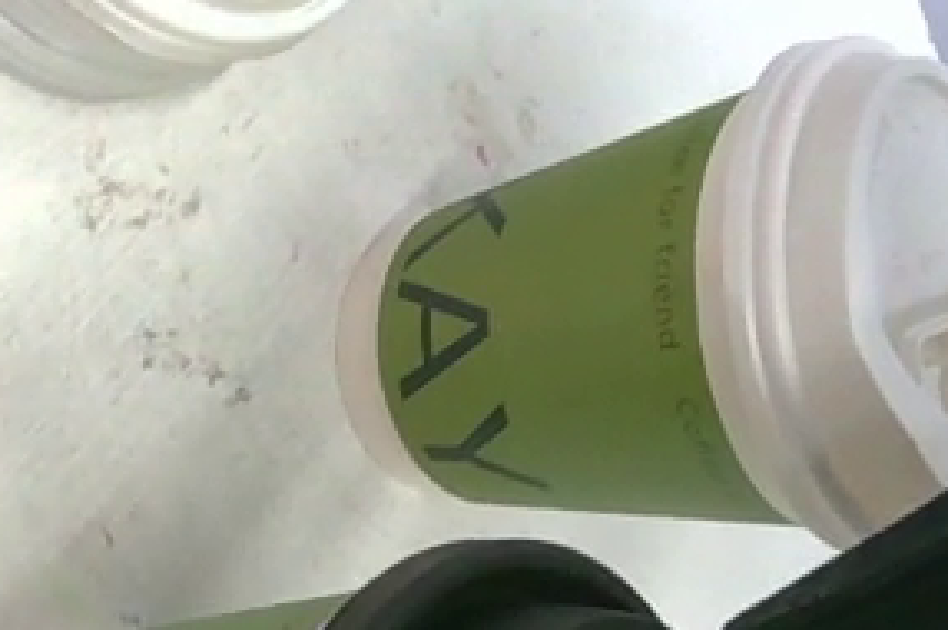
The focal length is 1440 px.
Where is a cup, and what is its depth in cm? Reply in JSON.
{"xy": [711, 329], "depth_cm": 23.0}
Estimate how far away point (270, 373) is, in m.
0.29
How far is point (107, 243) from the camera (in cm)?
26.7
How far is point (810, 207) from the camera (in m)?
0.22
